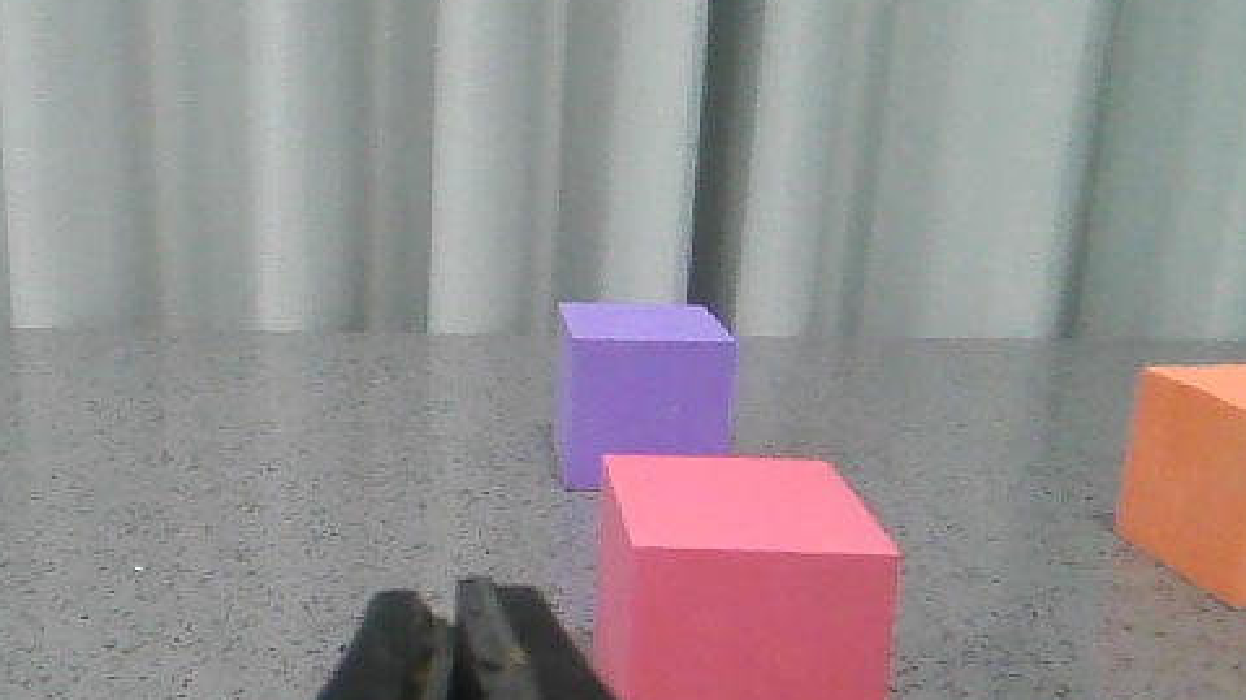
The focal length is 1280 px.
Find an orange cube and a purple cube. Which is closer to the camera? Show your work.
Orange cube: pixel (1203, 472), depth ≈ 41.5 cm
Purple cube: pixel (646, 373), depth ≈ 47.3 cm
Depths: 41.5 < 47.3
Closer: orange cube
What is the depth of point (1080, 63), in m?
0.668
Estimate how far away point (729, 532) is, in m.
0.296
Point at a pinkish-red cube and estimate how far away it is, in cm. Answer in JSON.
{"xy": [745, 568], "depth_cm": 29.0}
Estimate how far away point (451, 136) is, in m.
0.672
